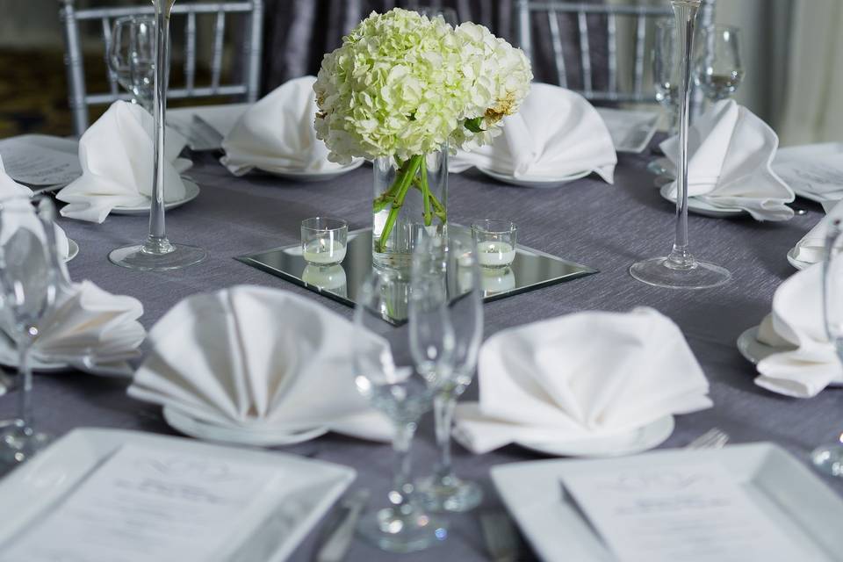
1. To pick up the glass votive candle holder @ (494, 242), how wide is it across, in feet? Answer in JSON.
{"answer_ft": 0.2}
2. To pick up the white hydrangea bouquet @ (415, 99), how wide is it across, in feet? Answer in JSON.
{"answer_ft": 0.8}
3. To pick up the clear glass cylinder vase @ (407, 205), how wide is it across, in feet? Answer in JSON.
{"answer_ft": 0.3}
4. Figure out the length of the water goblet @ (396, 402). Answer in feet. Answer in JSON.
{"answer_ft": 0.8}
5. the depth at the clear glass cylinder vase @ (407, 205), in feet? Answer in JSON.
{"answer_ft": 6.3}
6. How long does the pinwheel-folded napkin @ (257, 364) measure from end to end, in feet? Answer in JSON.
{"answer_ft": 0.7}
